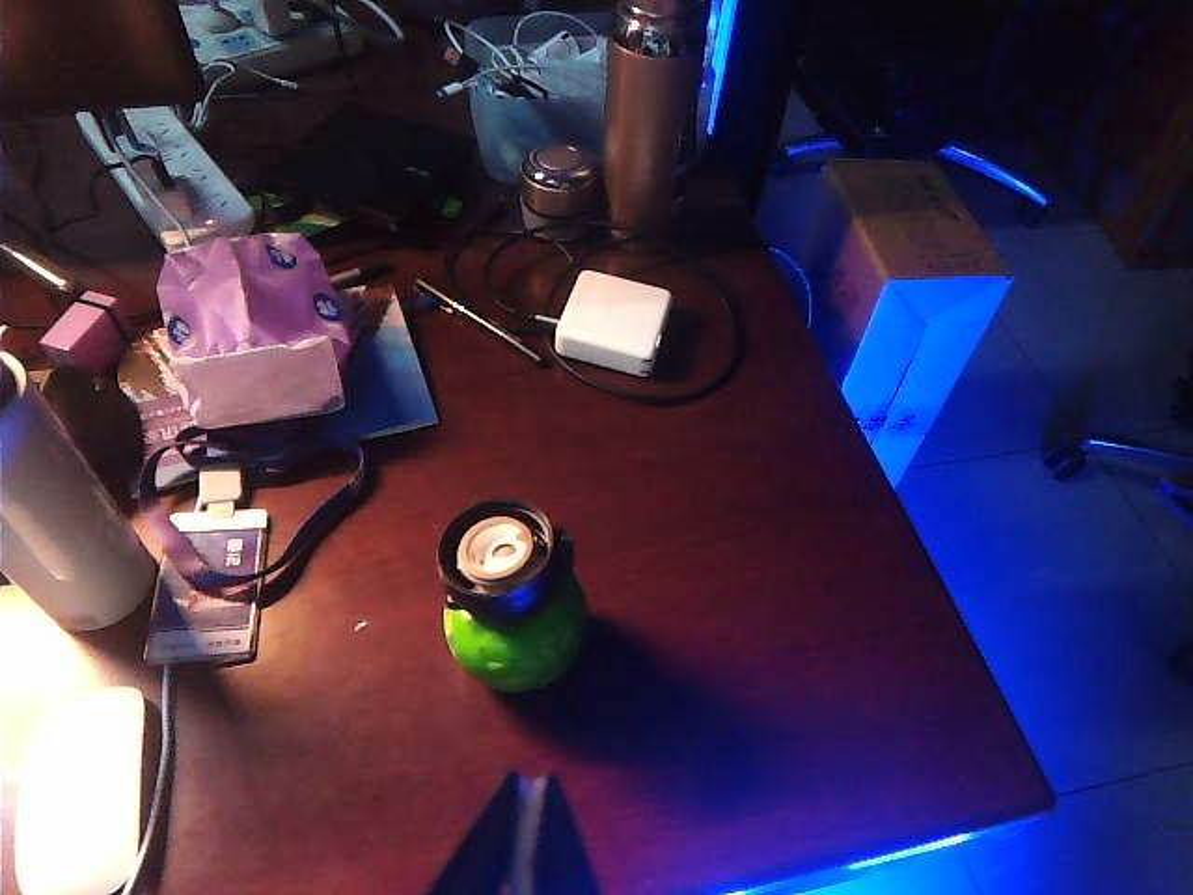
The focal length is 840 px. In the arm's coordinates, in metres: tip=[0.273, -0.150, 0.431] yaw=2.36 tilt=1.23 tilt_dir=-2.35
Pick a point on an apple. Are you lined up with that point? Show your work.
Apple: pixel (519, 636)
Going straight down, the gripper lands: below the picture
Offset right in the picture ≈ -0.042 m
Offset up in the picture ≈ 0.191 m
Picture right, in the arm's axes = (cos(yaw), sin(yaw)) = (cos(2.36), sin(2.36)) = (-0.710, 0.704)
Picture up, in the arm's axes = (-sin(yaw), cos(yaw)) = (-0.704, -0.710)
Move = offset right · picture right + offset up · picture up = -0.042 · (-0.710, 0.704) + 0.191 · (-0.704, -0.710) = (-0.105, -0.165) m
Goal = tip + move = (0.273, -0.150) + (-0.105, -0.165) = (0.168, -0.315) m
Distance to move = √((-0.105)² + (-0.165)²) = 0.196 m
Lined up (within 0.02 m)? 0.196 ≥ 0.02, so no
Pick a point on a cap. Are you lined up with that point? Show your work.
Cap: pixel (496, 552)
Going straight down, the gripper lands: below the picture
Offset right in the picture ≈ -0.052 m
Offset up in the picture ≈ 0.214 m
Picture right, in the arm's axes = (cos(yaw), sin(yaw)) = (cos(2.36), sin(2.36)) = (-0.710, 0.704)
Picture up, in the arm's axes = (-sin(yaw), cos(yaw)) = (-0.704, -0.710)
Move = offset right · picture right + offset up · picture up = -0.052 · (-0.710, 0.704) + 0.214 · (-0.704, -0.710) = (-0.114, -0.189) m
Goal = tip + move = (0.273, -0.150) + (-0.114, -0.189) = (0.159, -0.339) m
Distance to move = √((-0.114)² + (-0.189)²) = 0.221 m
Lined up (within 0.02 m)? 0.221 ≥ 0.02, so no
